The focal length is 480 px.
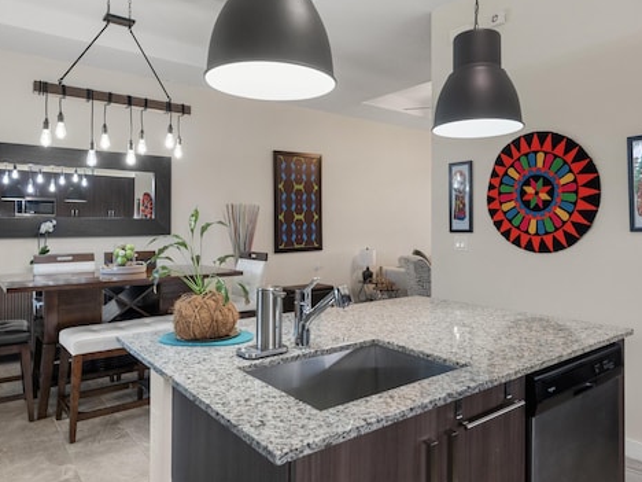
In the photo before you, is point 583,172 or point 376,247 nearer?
point 583,172

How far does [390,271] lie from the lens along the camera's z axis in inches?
250

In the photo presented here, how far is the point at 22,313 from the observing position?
4.41 meters

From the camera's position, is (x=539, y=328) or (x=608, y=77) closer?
(x=539, y=328)

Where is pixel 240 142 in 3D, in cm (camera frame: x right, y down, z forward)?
(-97, -120, 585)

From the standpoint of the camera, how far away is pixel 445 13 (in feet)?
11.6

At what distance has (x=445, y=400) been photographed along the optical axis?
114cm

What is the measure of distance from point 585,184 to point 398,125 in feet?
16.4

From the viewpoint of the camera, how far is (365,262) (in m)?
6.85

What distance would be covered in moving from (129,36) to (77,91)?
0.75 m

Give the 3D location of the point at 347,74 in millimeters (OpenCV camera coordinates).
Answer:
(293, -1787, 5100)

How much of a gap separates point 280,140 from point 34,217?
2891 millimetres

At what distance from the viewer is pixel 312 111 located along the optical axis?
6515 mm

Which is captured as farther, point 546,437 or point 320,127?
point 320,127

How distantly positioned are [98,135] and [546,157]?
4.16 m

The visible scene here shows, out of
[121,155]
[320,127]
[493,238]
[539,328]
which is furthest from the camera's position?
[320,127]

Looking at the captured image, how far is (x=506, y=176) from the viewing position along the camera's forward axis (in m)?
3.11

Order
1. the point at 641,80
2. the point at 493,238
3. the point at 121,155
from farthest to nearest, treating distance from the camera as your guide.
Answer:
the point at 121,155
the point at 493,238
the point at 641,80

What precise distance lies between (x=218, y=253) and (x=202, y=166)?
40.0 inches

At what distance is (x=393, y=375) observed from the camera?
1.68m

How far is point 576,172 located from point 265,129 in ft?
13.5

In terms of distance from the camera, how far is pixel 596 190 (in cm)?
267

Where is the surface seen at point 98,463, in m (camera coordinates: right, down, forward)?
(-1.17, 1.17, 2.60)
